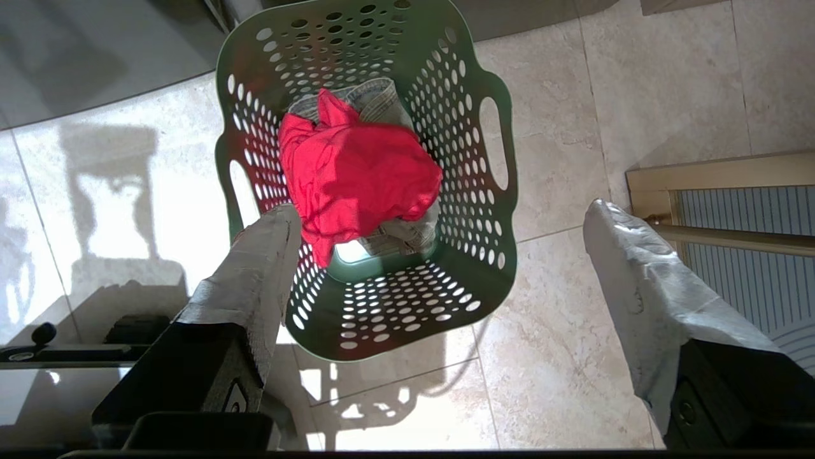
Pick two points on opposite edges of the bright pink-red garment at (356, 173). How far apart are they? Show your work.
Real span ≈ 22.1 cm
Edge pixels: (318, 98), (381, 222)
Span in pixels = sqrt((381 - 318)^2 + (222 - 98)^2) = 139 px
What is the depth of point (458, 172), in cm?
58.4
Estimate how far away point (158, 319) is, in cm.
64.3
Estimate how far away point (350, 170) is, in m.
0.566
